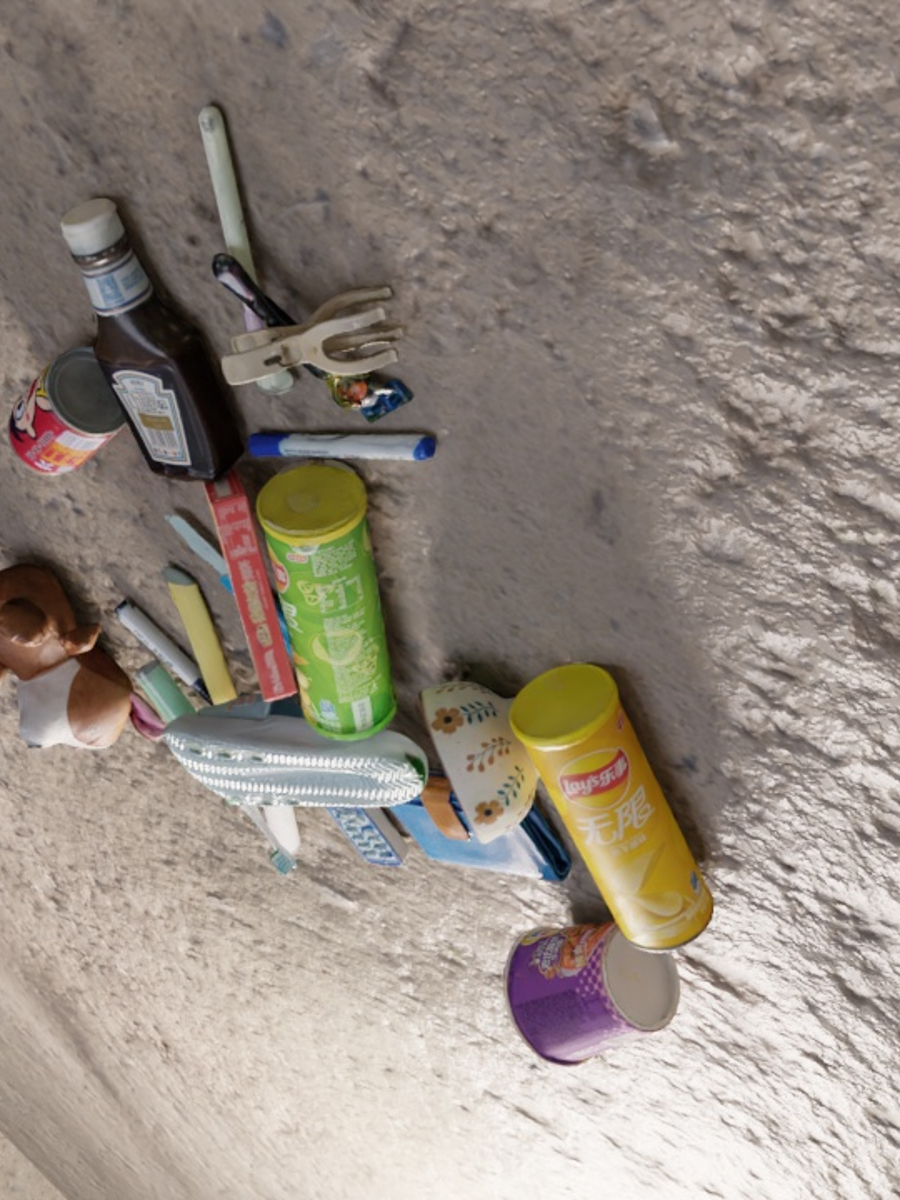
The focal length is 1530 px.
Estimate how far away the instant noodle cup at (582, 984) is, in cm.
117.5
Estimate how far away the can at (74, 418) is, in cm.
107.6
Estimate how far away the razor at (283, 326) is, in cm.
89.9
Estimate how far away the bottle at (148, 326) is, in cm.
99.0
